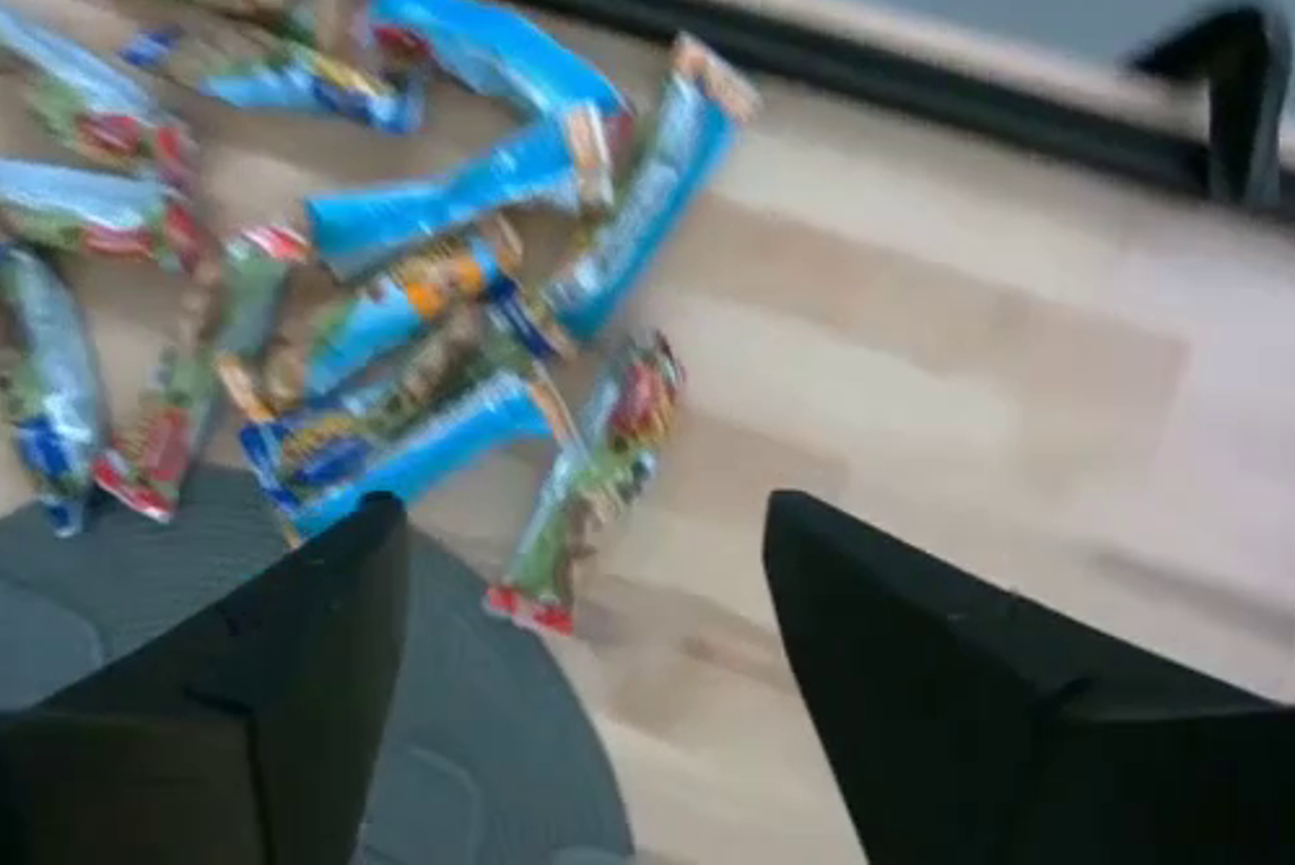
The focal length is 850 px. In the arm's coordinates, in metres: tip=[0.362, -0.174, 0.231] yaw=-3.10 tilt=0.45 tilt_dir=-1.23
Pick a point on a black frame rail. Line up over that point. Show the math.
Black frame rail: pixel (1226, 50)
Spot straight below the gripper: (639, 478)
Offset right in the image ≈ 0.217 m
Offset up in the image ≈ 0.157 m
Image right, in the arm's axes = (cos(yaw), sin(yaw)) = (cos(-3.10), sin(-3.10)) = (-0.999, -0.042)
Image up, in the arm's axes = (-sin(yaw), cos(yaw)) = (0.042, -0.999)
Move = offset right × image right + offset up × image up = 0.217 × (-0.999, -0.042) + 0.157 × (0.042, -0.999) = (-0.210, -0.166) m
New position = tip + move = (0.362, -0.174) + (-0.210, -0.166) = (0.152, -0.340) m
Length of the move = √((-0.210)² + (-0.166)²) = 0.268 m
Already lined up (within 0.02 m)? 0.268 ≥ 0.02, so no
